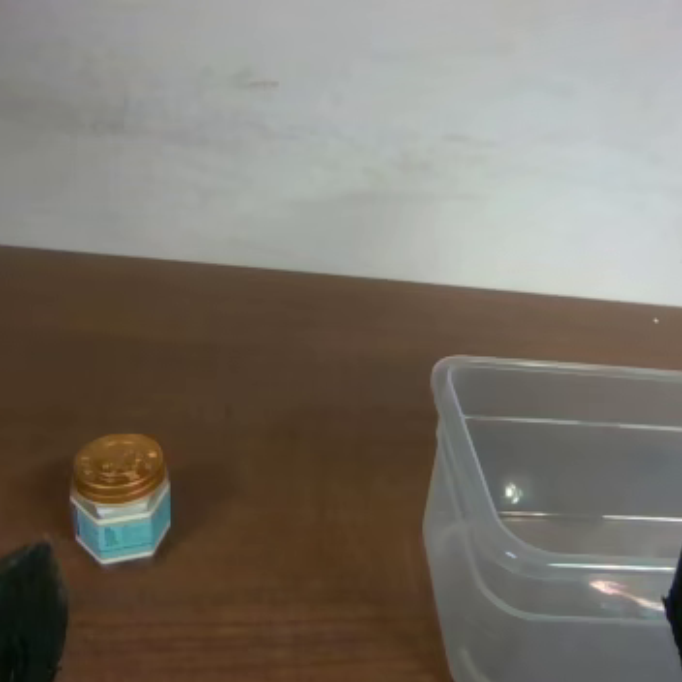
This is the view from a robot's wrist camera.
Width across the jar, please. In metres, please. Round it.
0.04 metres.

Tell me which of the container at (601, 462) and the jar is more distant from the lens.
The container.

